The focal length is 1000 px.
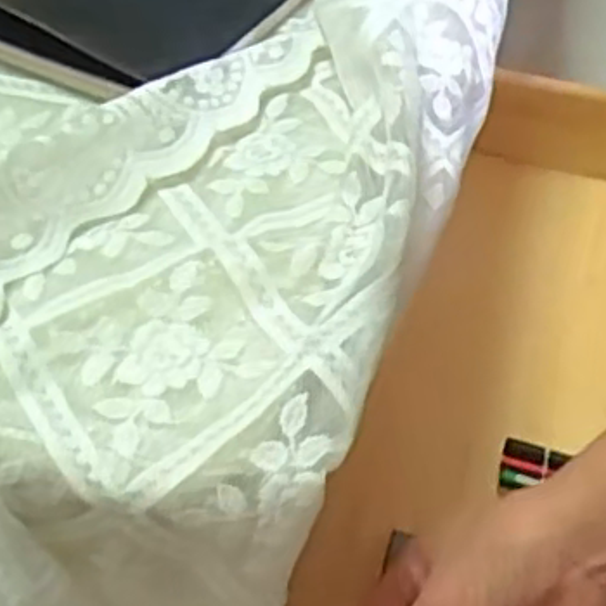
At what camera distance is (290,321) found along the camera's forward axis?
388mm

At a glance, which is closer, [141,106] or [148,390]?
[148,390]

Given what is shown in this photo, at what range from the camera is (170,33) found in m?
0.494

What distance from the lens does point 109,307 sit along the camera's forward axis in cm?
38.5

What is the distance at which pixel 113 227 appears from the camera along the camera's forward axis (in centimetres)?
42.2

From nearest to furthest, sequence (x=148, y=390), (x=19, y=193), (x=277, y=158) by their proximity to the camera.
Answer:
(x=148, y=390)
(x=19, y=193)
(x=277, y=158)

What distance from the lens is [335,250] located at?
41.1 cm

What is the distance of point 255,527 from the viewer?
348 mm

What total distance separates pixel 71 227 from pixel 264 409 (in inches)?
4.90

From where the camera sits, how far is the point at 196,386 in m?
0.370

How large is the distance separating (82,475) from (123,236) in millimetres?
110

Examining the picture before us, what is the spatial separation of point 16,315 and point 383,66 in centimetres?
18.7

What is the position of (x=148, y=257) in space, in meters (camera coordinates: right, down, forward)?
(-0.062, -0.019, 0.411)

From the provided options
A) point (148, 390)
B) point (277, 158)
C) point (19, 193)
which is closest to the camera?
point (148, 390)

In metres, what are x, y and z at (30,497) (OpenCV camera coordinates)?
(-0.093, 0.067, 0.360)

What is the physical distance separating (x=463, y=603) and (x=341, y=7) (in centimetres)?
27.9

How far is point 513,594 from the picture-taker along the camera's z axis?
390 millimetres

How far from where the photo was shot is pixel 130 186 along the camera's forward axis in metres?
0.432

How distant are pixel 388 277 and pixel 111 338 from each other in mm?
106

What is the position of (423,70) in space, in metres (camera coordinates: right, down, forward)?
(0.061, -0.118, 0.498)

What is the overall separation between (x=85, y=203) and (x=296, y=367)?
12.6cm

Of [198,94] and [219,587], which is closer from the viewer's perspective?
[219,587]

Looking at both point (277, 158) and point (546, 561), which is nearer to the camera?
point (546, 561)
